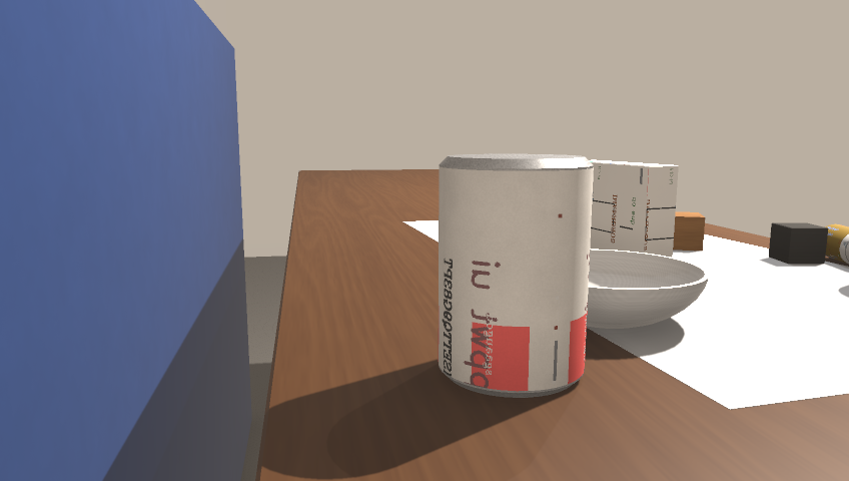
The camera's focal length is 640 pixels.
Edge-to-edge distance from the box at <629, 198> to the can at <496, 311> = 0.26 m
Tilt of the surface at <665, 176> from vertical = 0 degrees
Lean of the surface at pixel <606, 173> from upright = 0 degrees
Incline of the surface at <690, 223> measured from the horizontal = 90 degrees
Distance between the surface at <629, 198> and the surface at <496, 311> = 0.35 m
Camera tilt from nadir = 80 degrees
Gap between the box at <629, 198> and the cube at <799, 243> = 0.11 m
